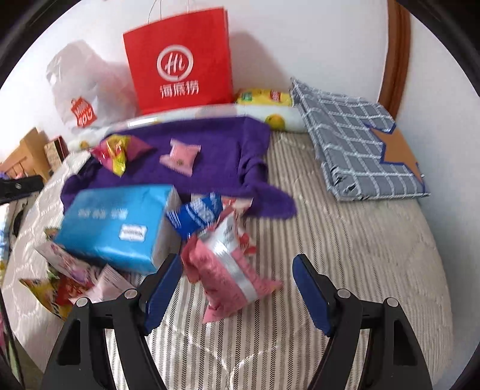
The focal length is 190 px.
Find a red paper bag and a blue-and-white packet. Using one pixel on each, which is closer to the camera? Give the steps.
Red paper bag: pixel (180, 60), depth ~ 27.6 cm
Blue-and-white packet: pixel (196, 216), depth ~ 15.4 cm
Depths: 15.4 < 27.6
Answer: blue-and-white packet
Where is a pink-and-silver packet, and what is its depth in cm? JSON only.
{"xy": [228, 270], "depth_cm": 12.5}
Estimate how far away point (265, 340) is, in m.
0.133
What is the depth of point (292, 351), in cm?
12.4
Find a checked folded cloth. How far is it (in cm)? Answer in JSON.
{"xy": [360, 141], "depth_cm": 27.3}
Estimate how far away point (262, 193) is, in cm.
20.8
